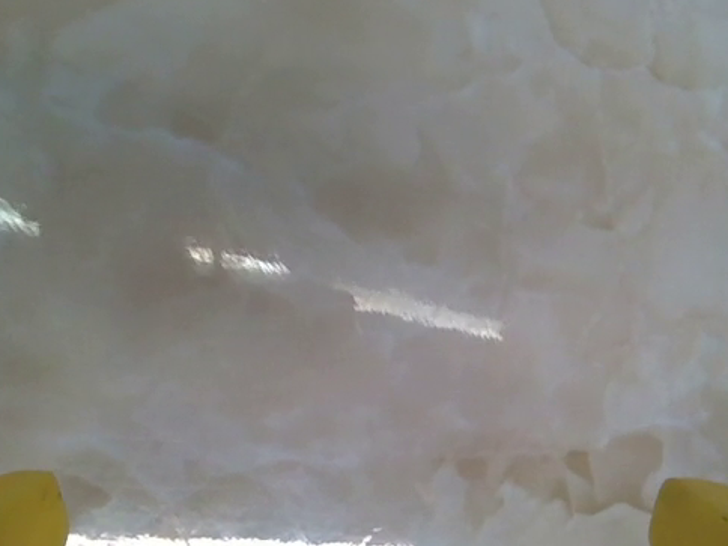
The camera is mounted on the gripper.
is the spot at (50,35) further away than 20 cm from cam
No
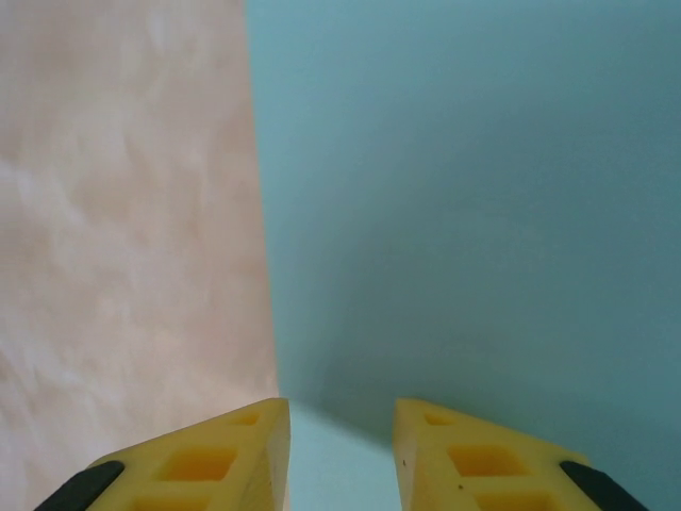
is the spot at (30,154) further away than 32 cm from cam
No
